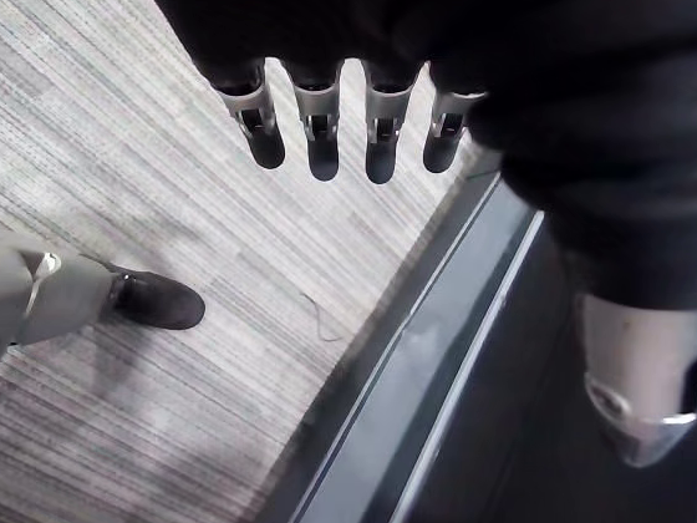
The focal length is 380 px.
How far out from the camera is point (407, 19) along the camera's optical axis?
6.1 centimetres

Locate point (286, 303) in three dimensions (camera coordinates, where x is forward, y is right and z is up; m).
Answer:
(0.618, -0.099, -0.068)

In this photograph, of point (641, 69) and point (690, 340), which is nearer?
point (641, 69)

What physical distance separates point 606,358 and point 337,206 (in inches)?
24.07

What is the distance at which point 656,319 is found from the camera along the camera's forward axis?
0.218 feet

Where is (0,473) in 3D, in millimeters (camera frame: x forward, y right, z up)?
(444, -399, -244)

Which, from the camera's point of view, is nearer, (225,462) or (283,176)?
(225,462)

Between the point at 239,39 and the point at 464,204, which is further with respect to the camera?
the point at 464,204

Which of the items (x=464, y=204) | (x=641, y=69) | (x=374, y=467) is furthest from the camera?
(x=464, y=204)

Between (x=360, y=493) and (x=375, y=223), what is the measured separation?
0.436 metres

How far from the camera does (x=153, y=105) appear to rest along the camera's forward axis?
0.544 meters

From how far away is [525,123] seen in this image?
2.38 inches

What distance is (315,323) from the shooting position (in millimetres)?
638

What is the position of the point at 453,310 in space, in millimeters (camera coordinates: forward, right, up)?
(617, 175, -81)

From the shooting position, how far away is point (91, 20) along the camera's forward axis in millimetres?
514

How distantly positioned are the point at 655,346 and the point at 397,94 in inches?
4.07

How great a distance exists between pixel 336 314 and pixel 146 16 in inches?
20.49

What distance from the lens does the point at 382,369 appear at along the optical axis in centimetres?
54.5

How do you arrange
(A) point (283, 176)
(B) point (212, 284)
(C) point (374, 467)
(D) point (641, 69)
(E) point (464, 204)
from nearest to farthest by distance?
(D) point (641, 69) < (C) point (374, 467) < (B) point (212, 284) < (A) point (283, 176) < (E) point (464, 204)

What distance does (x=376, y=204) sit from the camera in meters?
0.712

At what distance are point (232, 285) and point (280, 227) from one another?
0.121 m

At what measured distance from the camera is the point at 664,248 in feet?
0.193

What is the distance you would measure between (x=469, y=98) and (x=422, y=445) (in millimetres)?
564
